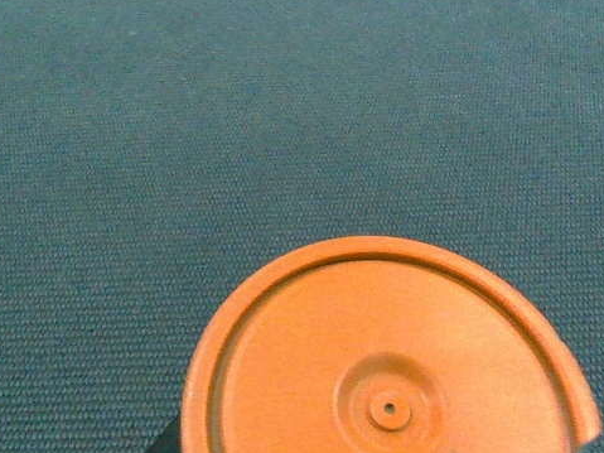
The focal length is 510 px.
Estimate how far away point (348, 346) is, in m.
0.07
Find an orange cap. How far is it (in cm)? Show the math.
Location: (389, 410)
Edges: (183, 402), (593, 402)
Size in the image = 593 - 183 = 410 px
Real size ≈ 5.3 cm
Depth = focal length * real size / size in the image = 510 * 5.3 / 410 = 6.6 cm
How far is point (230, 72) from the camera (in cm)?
22.3
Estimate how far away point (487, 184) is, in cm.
18.0
